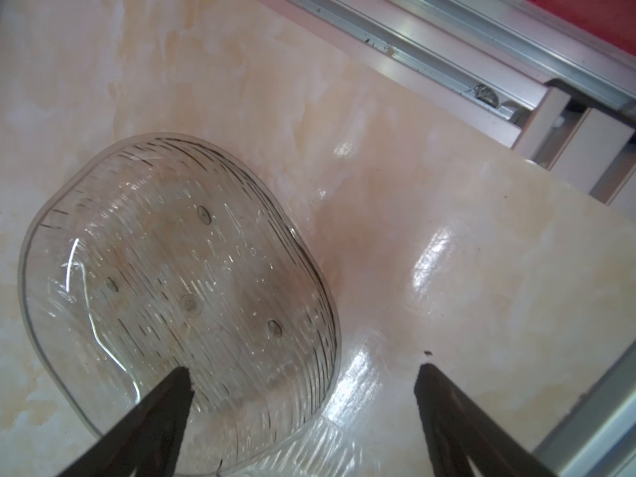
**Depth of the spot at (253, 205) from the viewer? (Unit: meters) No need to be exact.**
0.13

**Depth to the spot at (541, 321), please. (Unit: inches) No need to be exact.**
5

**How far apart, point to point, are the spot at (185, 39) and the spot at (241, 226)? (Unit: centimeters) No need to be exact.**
8

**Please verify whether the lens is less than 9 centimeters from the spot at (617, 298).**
no

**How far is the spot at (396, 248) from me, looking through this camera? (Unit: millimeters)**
123

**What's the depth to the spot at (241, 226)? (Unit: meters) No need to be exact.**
0.13

